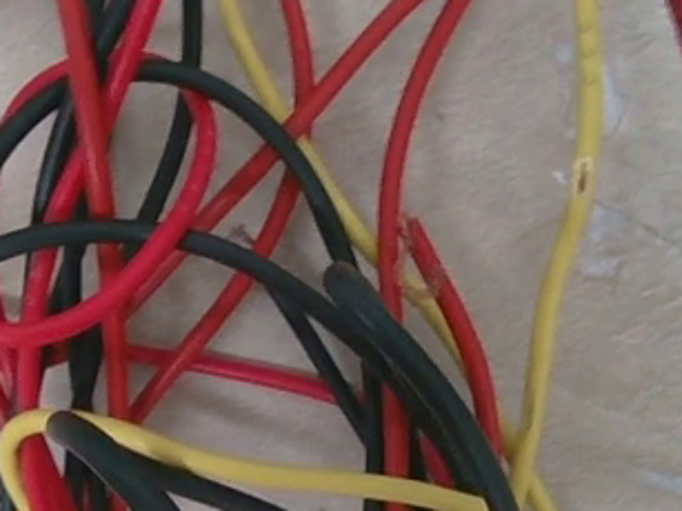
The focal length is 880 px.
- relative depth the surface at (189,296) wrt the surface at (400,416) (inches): 0.8
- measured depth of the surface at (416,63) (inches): 5.4
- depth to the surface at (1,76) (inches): 6.0
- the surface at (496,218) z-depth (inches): 5.6
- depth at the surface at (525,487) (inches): 5.1
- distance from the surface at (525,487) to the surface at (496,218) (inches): 1.6
